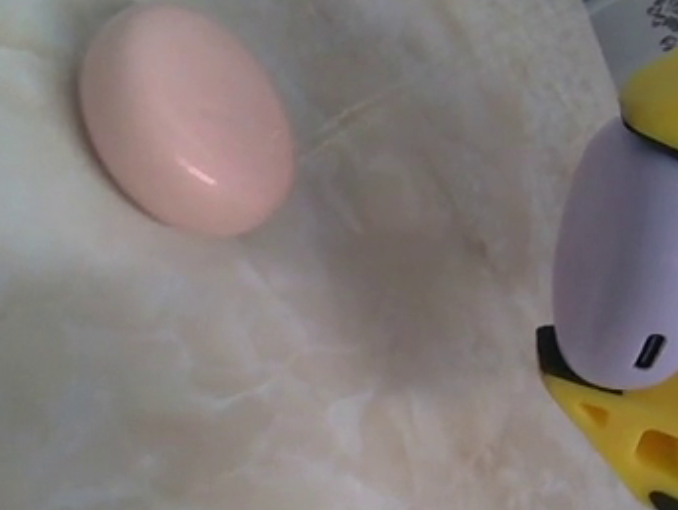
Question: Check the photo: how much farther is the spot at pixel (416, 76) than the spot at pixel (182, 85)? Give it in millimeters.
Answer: 154 millimeters.

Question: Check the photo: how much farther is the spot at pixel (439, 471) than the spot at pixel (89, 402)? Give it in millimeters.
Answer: 78 millimeters.

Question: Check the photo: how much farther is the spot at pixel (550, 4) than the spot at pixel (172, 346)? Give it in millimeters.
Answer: 411 millimeters.

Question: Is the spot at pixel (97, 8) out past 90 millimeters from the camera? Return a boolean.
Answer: True

